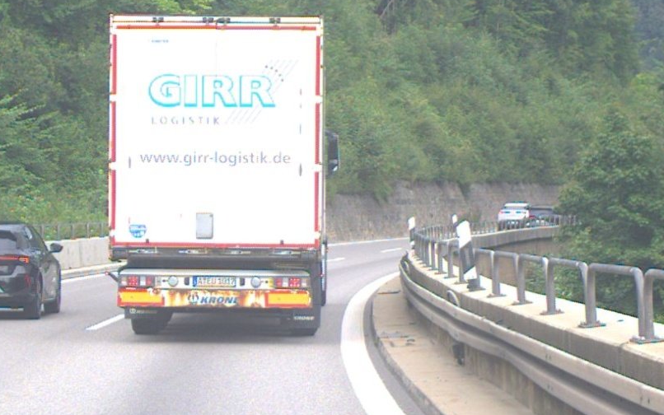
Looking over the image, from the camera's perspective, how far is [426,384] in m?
25.8

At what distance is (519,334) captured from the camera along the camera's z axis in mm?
22783

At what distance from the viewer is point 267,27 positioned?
3289cm

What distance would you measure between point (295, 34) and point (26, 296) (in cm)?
891

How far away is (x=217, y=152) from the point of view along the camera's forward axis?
32900 mm

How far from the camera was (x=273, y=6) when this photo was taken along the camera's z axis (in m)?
33.0

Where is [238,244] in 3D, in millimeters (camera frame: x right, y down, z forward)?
(-1094, 429, 32985)

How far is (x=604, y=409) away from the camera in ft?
52.9

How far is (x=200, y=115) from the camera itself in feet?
108

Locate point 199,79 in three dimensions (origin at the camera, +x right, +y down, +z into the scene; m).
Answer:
(-1.54, -1.49, 32.92)

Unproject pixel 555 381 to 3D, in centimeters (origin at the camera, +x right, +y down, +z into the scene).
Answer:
(161, 125, 2045)

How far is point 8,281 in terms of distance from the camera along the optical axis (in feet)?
130

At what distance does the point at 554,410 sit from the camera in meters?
20.4
